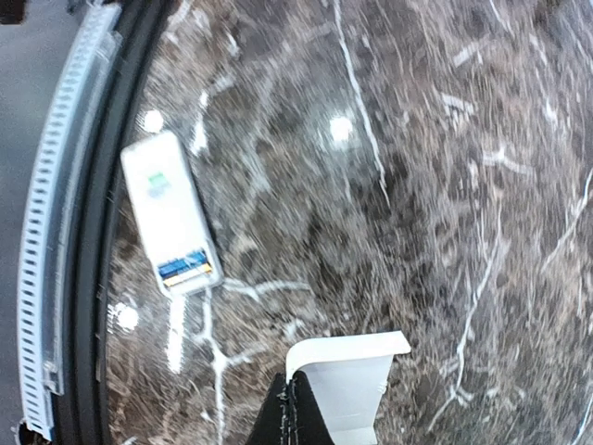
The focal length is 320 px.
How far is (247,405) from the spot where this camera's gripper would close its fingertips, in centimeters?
18.8

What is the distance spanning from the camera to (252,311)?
255 millimetres

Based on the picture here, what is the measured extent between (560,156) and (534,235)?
0.112 metres

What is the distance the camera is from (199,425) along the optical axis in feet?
0.792

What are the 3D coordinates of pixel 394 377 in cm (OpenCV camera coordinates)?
(9.4, 13.6, 24.6)

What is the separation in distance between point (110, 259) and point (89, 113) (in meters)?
0.157

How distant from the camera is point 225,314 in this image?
255mm

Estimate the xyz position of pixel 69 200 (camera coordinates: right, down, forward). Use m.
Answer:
(-0.219, -0.023, 0.266)

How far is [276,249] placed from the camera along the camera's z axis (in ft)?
0.857

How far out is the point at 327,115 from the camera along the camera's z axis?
27.6cm

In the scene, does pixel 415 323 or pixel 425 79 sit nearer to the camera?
pixel 415 323

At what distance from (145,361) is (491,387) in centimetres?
33.4

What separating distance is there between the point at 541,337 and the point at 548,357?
0.094 feet

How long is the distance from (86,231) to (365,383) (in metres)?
0.281

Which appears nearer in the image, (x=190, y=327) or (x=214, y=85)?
(x=190, y=327)

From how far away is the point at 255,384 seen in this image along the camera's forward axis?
247 millimetres

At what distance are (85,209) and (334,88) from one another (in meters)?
0.268

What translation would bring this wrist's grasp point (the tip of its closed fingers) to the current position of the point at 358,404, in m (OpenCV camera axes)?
(0.026, 0.015, 0.009)

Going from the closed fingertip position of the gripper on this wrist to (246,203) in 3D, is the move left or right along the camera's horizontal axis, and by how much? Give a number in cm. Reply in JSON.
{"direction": "left", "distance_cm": 3.5}

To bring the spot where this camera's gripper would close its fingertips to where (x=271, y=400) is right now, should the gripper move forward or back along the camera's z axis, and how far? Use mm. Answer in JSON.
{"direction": "back", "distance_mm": 20}

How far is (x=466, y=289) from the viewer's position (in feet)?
0.835

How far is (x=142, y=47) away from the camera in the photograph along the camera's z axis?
0.288m

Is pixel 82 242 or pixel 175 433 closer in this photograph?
pixel 175 433

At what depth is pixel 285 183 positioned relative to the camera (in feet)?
0.879

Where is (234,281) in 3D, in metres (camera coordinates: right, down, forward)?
(-0.044, 0.048, 0.258)
